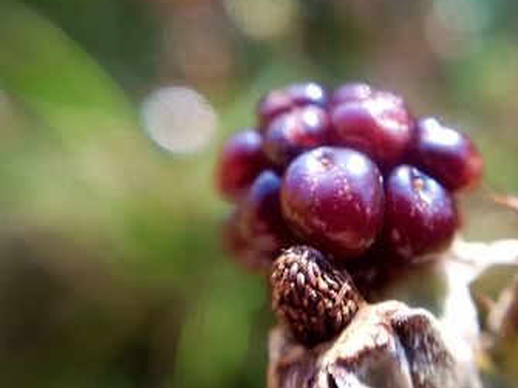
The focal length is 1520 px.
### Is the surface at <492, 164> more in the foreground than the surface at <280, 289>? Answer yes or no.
No

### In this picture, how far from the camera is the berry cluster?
69 mm

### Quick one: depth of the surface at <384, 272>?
72 mm

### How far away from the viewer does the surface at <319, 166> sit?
69 mm

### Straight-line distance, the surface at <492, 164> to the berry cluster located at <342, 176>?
21 mm

